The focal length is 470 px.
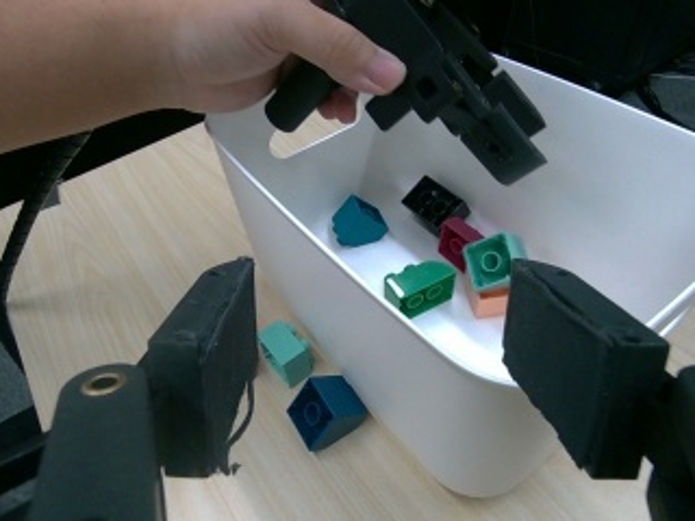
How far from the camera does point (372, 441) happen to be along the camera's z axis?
290 mm

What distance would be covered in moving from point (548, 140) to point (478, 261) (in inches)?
3.53

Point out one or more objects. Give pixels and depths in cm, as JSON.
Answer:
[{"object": "black brick", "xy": [435, 200], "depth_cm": 39.2}, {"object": "orange brick", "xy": [483, 302], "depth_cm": 32.4}, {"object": "bin", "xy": [400, 370], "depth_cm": 20.3}]

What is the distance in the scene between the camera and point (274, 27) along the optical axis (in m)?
0.203

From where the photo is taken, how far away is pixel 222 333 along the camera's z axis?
0.243 feet

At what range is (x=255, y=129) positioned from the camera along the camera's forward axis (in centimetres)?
31.7

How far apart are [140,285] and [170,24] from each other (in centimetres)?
23.9

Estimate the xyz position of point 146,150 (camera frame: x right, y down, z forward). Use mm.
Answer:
(-230, -126, 536)

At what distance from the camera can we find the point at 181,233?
1.427 feet

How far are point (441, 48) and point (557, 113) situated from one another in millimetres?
123

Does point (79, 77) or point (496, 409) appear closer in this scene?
point (496, 409)

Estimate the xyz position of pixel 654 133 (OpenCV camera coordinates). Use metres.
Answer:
(0.158, -0.065, 0.243)

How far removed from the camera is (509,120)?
0.737 ft

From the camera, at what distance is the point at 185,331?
6.9cm

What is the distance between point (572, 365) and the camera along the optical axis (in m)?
0.077

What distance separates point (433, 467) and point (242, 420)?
12.7 centimetres

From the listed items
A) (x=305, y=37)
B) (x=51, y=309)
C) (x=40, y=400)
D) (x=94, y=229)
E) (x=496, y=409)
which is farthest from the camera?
(x=94, y=229)

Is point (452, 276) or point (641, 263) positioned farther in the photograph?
point (452, 276)
